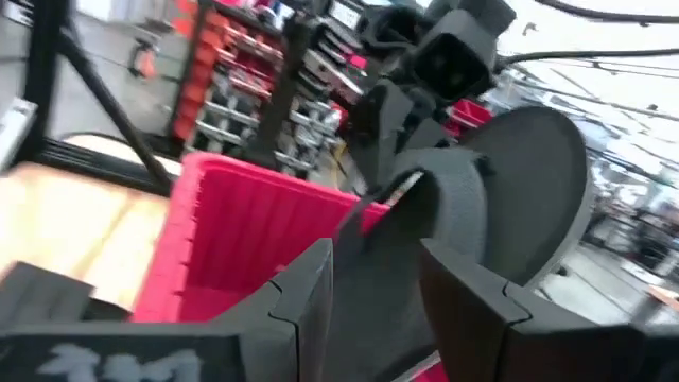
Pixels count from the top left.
Question: Let me know the depth of the bin at column 244, row 233.
Answer: 48.4 cm.

Question: Let me know the depth of the spot at pixel column 221, row 214.
Answer: 46.4 cm.

Question: Let me know the depth of the spot at pixel column 265, row 213.
Answer: 47.8 cm.

